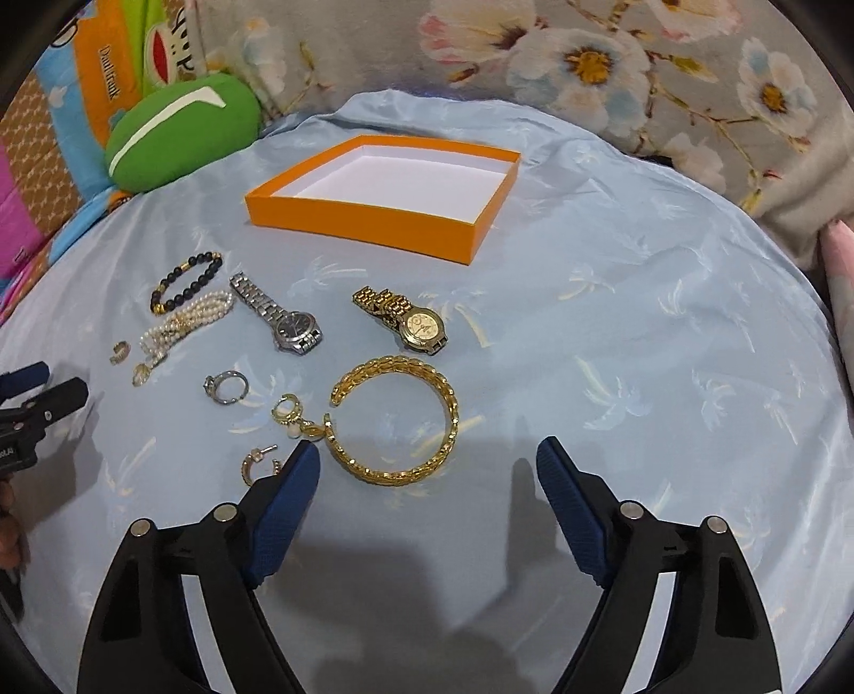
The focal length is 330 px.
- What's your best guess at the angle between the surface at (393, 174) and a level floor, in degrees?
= 2
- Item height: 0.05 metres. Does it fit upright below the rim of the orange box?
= No.
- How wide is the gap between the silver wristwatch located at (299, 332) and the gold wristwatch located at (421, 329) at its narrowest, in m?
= 0.03
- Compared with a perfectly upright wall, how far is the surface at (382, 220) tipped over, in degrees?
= 0
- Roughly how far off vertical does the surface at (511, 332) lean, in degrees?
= 90
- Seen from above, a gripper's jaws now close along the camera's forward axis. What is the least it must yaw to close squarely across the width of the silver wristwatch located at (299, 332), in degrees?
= 36
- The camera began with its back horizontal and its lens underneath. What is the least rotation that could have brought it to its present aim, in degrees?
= 41
